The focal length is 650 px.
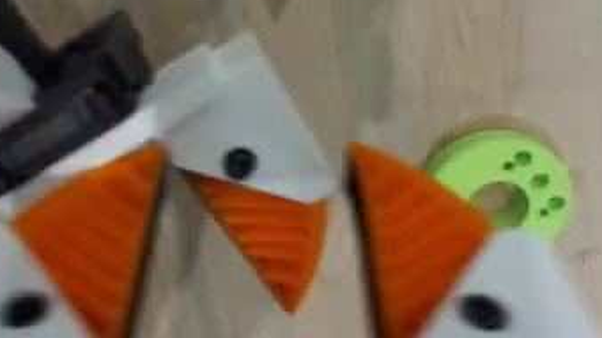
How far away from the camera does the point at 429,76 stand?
37.7 cm

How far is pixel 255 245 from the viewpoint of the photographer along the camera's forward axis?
0.735 ft

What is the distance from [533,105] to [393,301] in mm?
293

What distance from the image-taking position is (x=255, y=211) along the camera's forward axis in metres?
0.219

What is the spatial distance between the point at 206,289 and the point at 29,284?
313mm

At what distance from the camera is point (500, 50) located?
373mm

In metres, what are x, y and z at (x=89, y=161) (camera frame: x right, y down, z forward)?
(-0.061, -0.002, 0.181)

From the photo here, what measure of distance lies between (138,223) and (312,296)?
11.66 inches

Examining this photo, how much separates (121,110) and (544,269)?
11.3 centimetres

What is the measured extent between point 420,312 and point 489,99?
283 millimetres

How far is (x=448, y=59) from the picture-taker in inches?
14.67

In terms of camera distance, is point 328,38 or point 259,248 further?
point 328,38

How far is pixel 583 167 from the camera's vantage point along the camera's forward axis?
1.342ft

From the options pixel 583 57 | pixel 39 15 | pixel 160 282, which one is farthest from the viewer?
pixel 160 282

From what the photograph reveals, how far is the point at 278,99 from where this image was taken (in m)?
0.197

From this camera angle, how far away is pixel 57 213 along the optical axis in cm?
15.2

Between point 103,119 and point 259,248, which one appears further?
point 259,248

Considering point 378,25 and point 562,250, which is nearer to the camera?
point 378,25

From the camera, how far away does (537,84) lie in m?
0.383

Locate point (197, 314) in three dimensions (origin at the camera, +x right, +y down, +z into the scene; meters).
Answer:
(-0.070, 0.098, 0.436)

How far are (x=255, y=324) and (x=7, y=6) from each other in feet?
1.004

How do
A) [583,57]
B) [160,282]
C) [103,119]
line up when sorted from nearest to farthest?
[103,119] → [583,57] → [160,282]

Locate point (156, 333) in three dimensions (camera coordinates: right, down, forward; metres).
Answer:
(-0.099, 0.112, 0.440)
